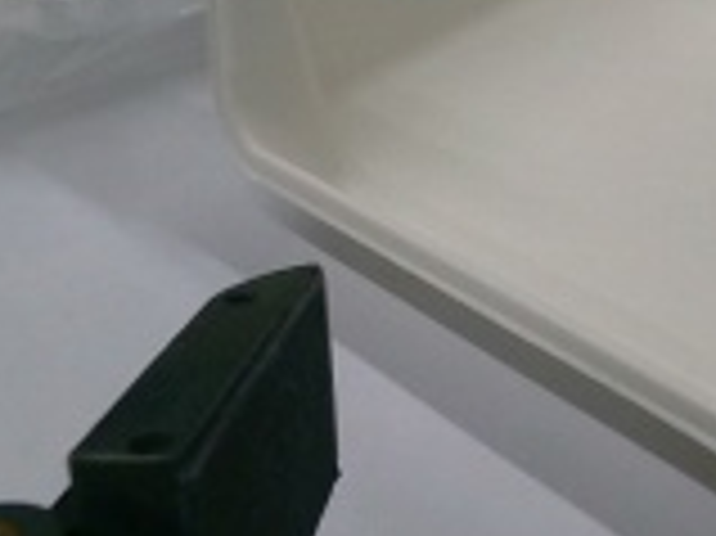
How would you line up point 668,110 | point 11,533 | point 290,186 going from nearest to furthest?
1. point 11,533
2. point 290,186
3. point 668,110

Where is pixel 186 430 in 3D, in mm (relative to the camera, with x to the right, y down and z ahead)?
(-11, 11, 73)

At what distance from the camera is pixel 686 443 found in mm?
180

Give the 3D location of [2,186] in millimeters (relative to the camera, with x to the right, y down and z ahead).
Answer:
(-89, -21, 274)

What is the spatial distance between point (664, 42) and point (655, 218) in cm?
8.7

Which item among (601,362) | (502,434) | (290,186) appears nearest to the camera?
(601,362)

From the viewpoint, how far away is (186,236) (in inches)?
9.77

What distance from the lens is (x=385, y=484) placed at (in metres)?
0.185

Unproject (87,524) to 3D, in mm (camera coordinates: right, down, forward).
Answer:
(-18, 17, 71)

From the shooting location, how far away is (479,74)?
0.934 ft

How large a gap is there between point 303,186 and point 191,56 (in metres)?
0.118

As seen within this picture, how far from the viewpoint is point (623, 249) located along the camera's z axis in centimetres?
22.1

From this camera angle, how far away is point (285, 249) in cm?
23.9

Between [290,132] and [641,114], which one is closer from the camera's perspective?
[290,132]

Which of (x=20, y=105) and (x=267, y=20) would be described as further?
(x=20, y=105)

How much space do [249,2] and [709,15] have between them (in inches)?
6.27

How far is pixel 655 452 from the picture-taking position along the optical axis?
0.587 feet

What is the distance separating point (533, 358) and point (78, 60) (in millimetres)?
148

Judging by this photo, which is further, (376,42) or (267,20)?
(376,42)

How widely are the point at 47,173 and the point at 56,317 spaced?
5.9cm

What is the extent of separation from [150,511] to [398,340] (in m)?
0.144

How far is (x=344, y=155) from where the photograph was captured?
0.261 metres

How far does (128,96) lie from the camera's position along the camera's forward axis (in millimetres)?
301
